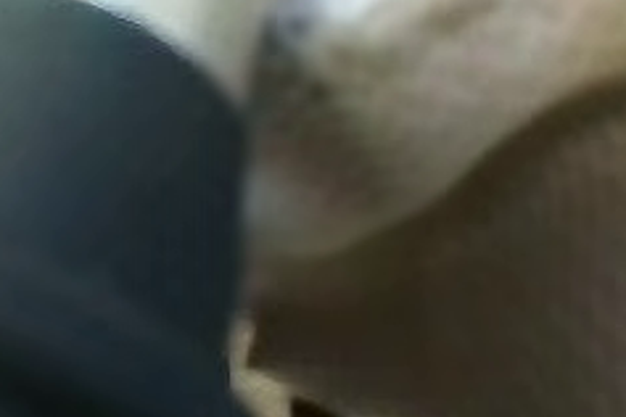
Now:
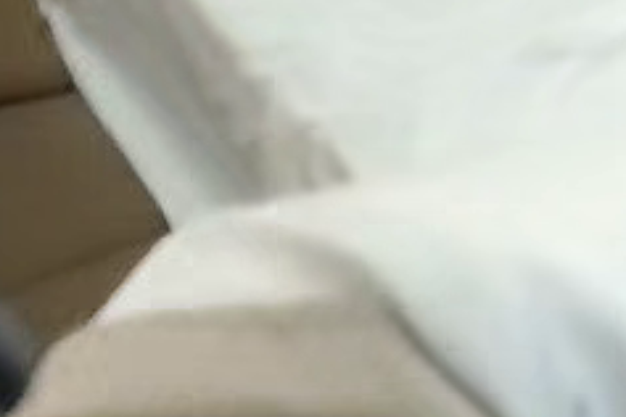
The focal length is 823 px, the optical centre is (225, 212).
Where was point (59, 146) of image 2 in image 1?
out of view
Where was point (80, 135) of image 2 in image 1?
out of view
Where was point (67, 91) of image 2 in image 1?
out of view
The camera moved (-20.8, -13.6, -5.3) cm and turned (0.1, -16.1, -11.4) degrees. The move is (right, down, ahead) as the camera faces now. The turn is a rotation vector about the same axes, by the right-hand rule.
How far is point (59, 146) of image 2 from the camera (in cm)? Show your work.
Same point in image 1: out of view, so can't triangulate
Depth ≈ 69.7 cm
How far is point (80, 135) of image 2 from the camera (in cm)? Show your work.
Same point in image 1: out of view, so can't triangulate
Depth ≈ 70.8 cm
